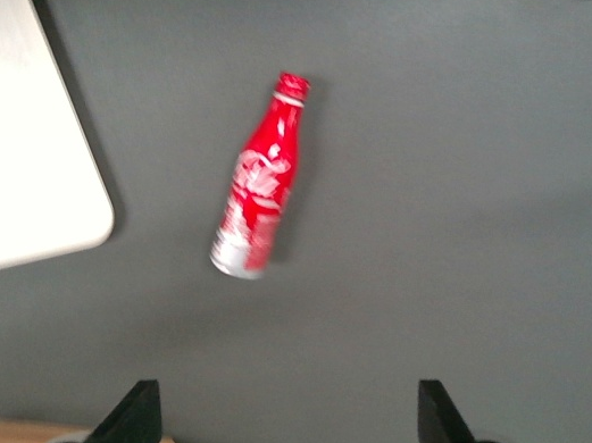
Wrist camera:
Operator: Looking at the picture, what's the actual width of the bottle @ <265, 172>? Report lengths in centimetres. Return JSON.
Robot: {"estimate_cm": 5.1}
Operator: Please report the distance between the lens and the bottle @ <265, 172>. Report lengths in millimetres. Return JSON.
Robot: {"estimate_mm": 376}
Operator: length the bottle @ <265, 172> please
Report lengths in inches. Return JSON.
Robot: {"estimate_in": 7.3}
